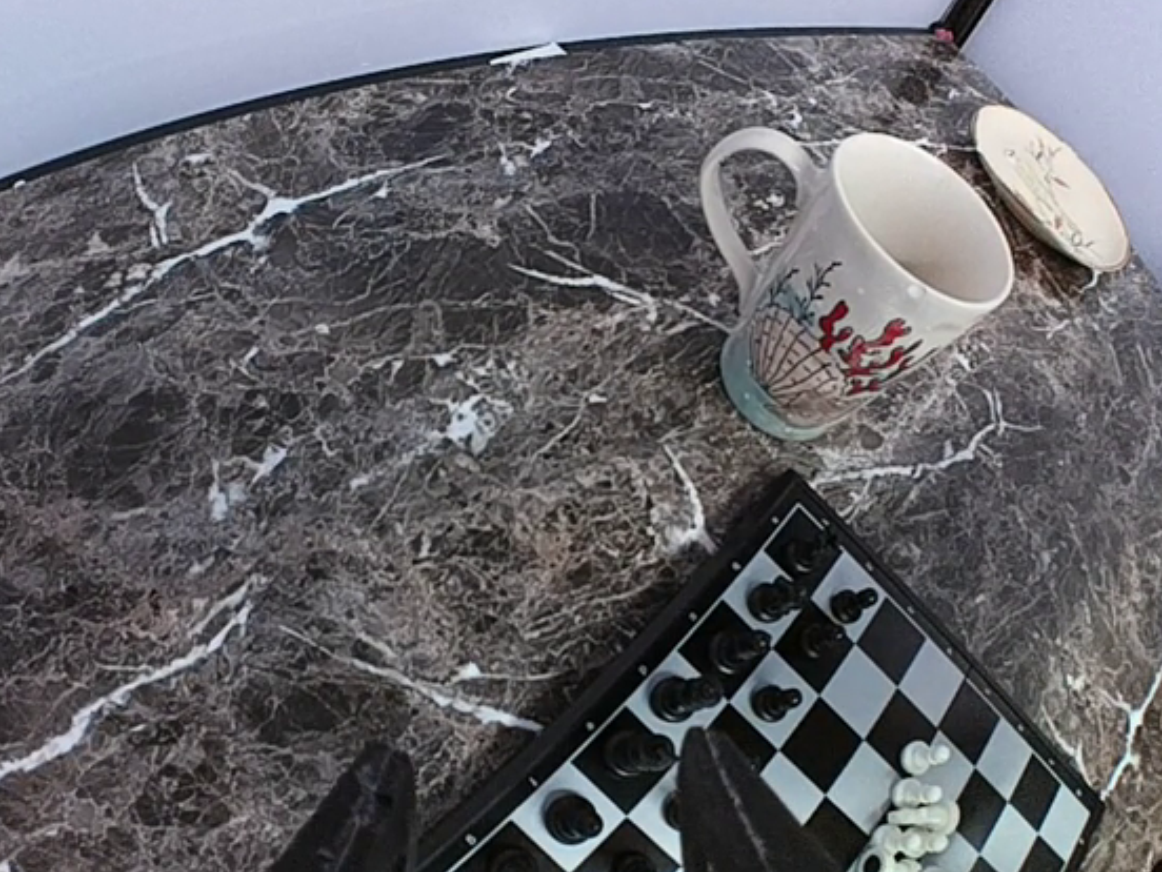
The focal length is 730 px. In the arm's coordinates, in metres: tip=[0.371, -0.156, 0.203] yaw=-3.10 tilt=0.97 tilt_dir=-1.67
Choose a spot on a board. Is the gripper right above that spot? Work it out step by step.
Board: pixel (897, 681)
Where the gripper would land: (445, 776)
Gap right in the image ~ 0.203 m
Gap up in the image ~ 0.031 m
Image right, in the arm's axes = (cos(yaw), sin(yaw)) = (cos(-3.10), sin(-3.10)) = (-0.999, -0.042)
Image up, in the arm's axes = (-sin(yaw), cos(yaw)) = (0.042, -0.999)
Move = gap right * image right + gap up * image up = 0.203 * (-0.999, -0.042) + 0.031 * (0.042, -0.999) = (-0.201, -0.039) m
New position = tip + move = (0.371, -0.156) + (-0.201, -0.039) = (0.170, -0.195) m
Length of the move = sqrt((-0.201)**2 + (-0.039)**2) = 0.205 m
Lined up (within 0.02 m)? 0.205 >= 0.02, so no
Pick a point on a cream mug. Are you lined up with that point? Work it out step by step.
Cream mug: pixel (893, 264)
Where the gripper would land: (445, 776)
Gap right in the image ~ 0.141 m
Gap up in the image ~ 0.159 m
Image right, in the arm's axes = (cos(yaw), sin(yaw)) = (cos(-3.10), sin(-3.10)) = (-0.999, -0.042)
Image up, in the arm's axes = (-sin(yaw), cos(yaw)) = (0.042, -0.999)
Move = gap right * image right + gap up * image up = 0.141 * (-0.999, -0.042) + 0.159 * (0.042, -0.999) = (-0.134, -0.165) m
New position = tip + move = (0.371, -0.156) + (-0.134, -0.165) = (0.237, -0.321) m
Length of the move = sqrt((-0.134)**2 + (-0.165)**2) = 0.213 m
Lined up (within 0.02 m)? 0.213 >= 0.02, so no
